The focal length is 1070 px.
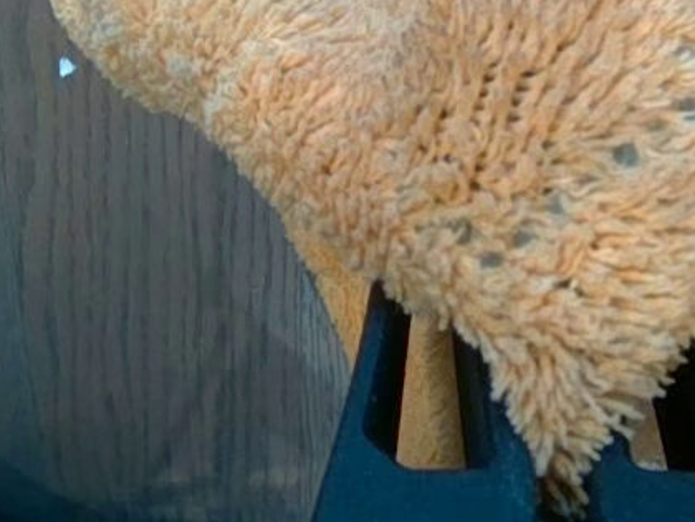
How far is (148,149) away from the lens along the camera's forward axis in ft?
1.446

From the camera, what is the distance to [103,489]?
0.532 metres

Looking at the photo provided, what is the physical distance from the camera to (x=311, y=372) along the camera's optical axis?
48.7 cm

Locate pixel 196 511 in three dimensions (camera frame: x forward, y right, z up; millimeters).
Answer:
(534, -72, -119)

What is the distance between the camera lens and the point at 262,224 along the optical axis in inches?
17.82

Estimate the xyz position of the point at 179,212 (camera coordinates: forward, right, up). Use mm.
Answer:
(454, -69, 21)

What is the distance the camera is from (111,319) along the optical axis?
19.05 inches

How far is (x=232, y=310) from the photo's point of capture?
0.475m

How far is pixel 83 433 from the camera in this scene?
517 millimetres

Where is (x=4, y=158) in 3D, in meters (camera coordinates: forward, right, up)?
(0.451, -0.140, 0.043)

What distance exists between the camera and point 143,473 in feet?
1.723

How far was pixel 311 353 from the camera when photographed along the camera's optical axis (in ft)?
1.584
